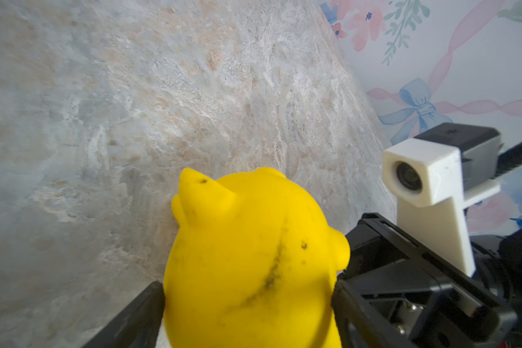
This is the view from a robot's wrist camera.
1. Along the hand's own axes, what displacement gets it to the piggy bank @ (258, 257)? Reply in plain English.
The TCP reaches the piggy bank @ (258, 257) after a tool-frame translation of 0.4 cm to the right, 2.1 cm up and 0.1 cm back.
